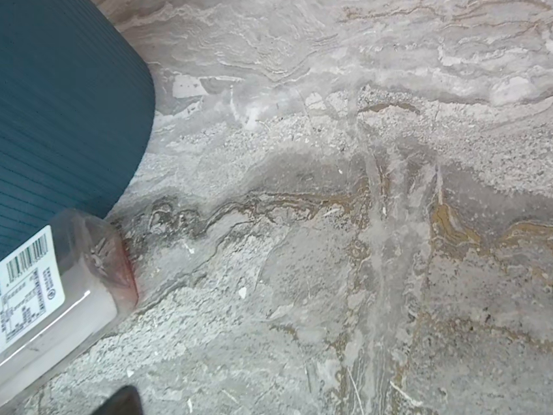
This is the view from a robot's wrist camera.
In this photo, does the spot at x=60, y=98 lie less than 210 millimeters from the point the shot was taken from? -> no
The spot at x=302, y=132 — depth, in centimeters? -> around 28.5 centimeters
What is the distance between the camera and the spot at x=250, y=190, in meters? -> around 0.287 meters
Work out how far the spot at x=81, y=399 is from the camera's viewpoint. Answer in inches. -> around 11.3 inches
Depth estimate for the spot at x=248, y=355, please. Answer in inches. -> around 9.8 inches
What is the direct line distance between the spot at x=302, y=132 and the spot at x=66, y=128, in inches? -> around 5.4 inches
